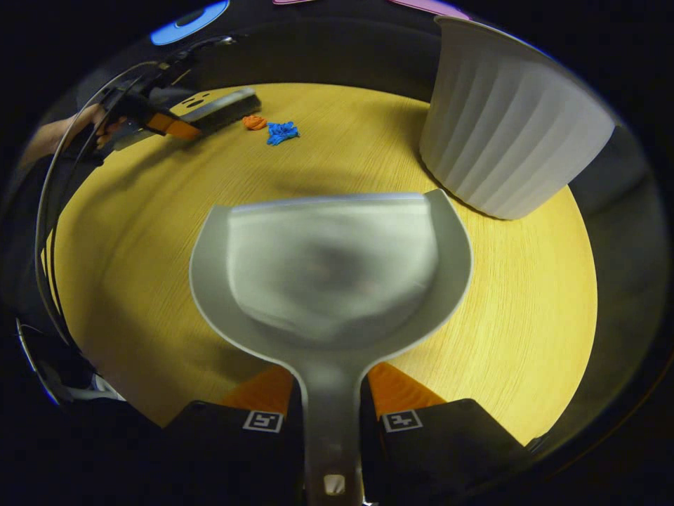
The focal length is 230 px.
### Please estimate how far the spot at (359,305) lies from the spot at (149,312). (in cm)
21.0

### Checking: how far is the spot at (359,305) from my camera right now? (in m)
0.159

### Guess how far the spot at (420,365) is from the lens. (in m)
0.146

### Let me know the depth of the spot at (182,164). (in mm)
258

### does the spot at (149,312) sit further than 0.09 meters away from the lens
yes

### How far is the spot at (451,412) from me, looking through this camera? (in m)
0.058

